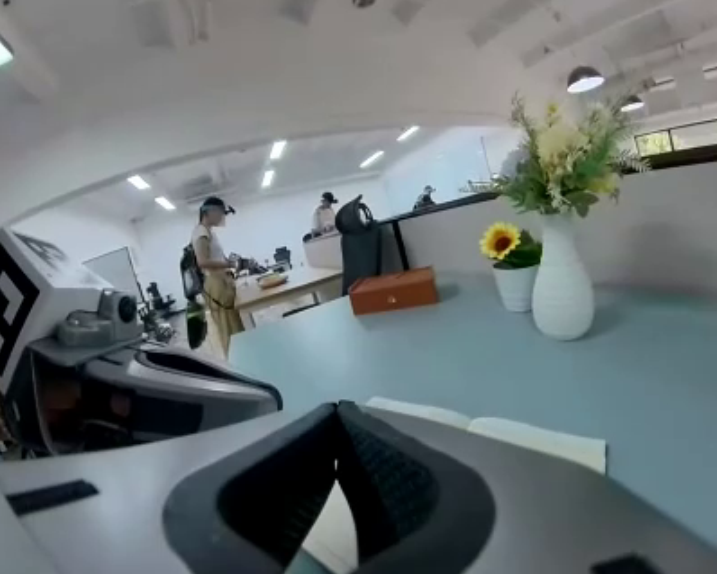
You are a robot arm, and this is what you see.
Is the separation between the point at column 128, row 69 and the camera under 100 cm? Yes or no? No.
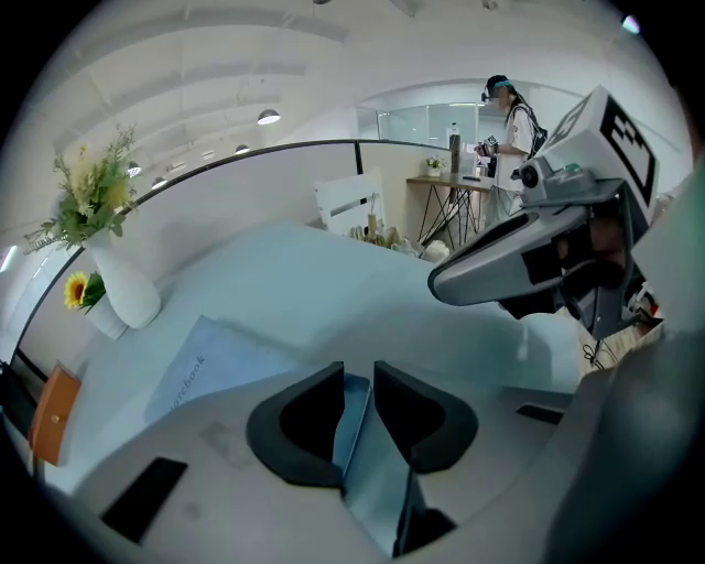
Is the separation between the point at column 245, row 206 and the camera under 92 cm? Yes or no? Yes.
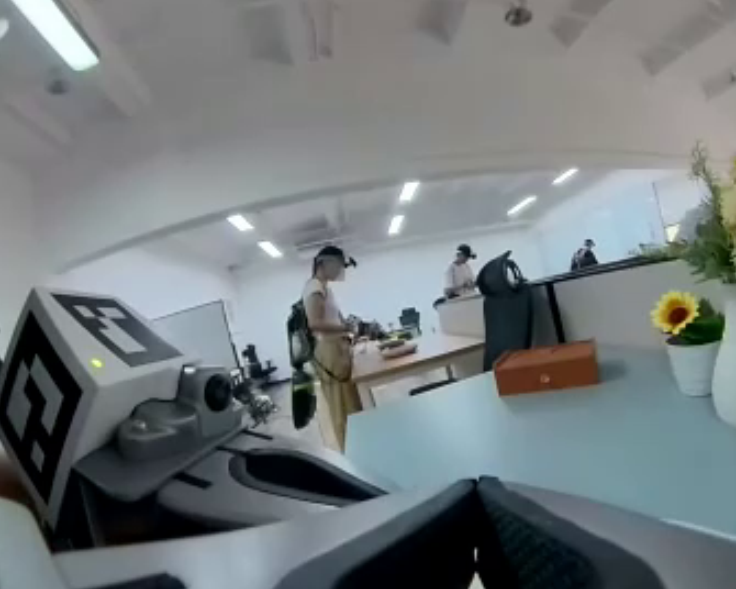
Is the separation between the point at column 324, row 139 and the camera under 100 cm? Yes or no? No.
